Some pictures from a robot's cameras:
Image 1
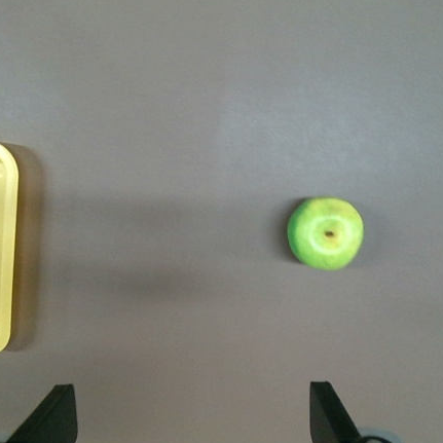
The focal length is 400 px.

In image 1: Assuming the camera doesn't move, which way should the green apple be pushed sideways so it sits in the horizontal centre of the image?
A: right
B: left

B

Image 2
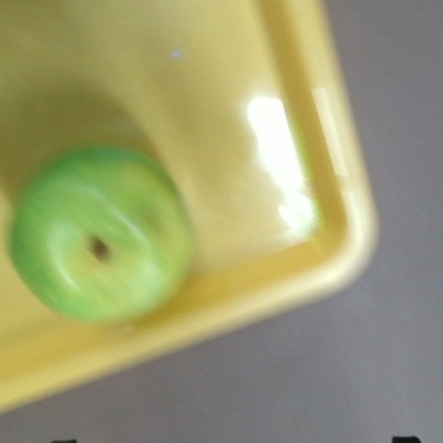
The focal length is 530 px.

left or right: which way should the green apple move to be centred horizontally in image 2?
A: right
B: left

A

